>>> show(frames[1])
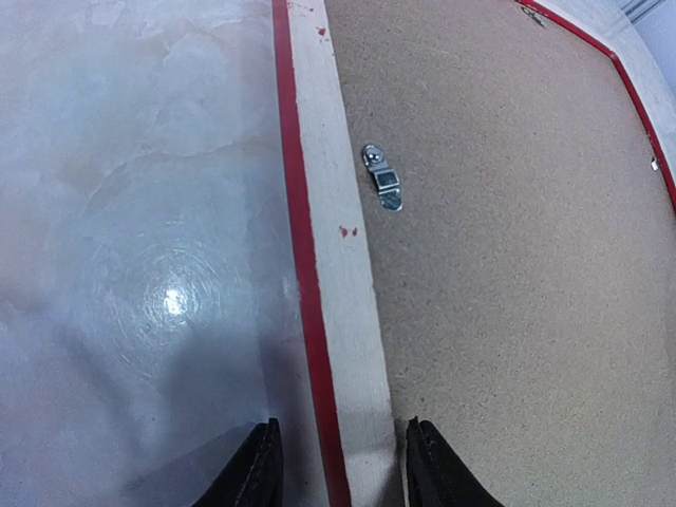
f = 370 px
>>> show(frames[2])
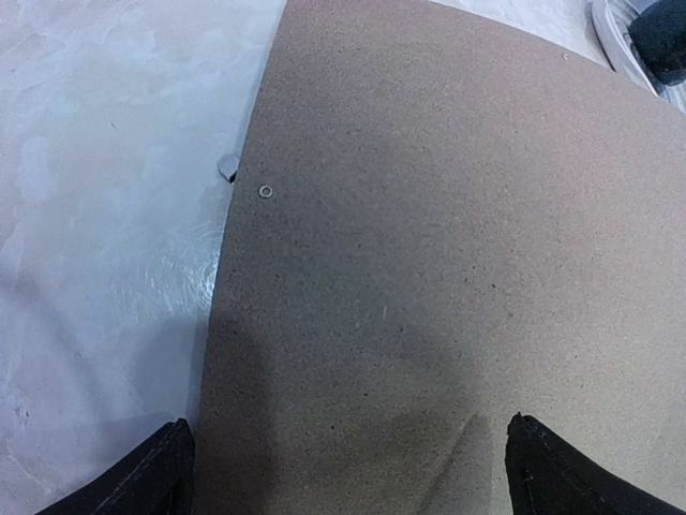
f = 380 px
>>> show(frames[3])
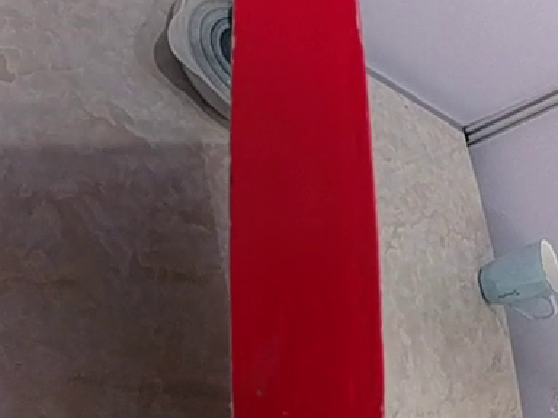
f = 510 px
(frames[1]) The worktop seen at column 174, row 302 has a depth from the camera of 9.7 cm.
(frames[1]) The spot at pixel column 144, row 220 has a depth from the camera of 9.9 cm.
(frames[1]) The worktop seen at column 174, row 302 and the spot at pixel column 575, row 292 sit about 15.6 cm from each other.
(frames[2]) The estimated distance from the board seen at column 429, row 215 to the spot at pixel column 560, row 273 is 5.7 cm.
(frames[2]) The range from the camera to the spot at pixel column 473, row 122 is 14.0 cm.
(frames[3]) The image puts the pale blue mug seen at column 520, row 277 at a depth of 67.6 cm.
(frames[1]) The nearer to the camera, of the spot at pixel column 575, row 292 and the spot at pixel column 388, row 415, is the spot at pixel column 388, row 415.
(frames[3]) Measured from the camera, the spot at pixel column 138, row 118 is 40.7 cm away.
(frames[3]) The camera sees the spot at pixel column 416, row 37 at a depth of 67.9 cm.
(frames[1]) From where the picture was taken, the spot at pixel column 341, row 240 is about 9.9 cm away.
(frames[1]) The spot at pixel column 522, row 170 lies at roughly 14.8 cm from the camera.
